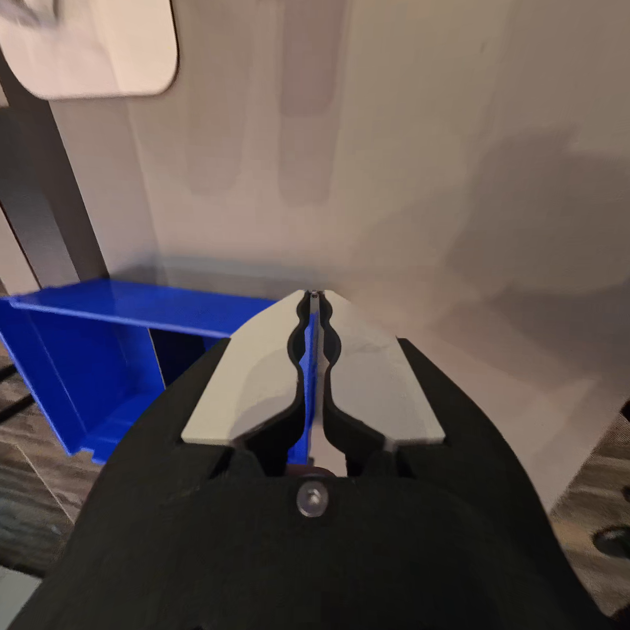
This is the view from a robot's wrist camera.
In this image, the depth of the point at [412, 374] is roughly 8 cm.
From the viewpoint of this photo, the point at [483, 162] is 20 cm away.
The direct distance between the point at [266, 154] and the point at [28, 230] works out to 32 cm.
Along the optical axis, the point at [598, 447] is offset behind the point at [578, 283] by 92 cm.
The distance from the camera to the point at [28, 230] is 32 cm.
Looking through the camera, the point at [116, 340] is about 36 cm away.
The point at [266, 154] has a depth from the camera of 23 cm.
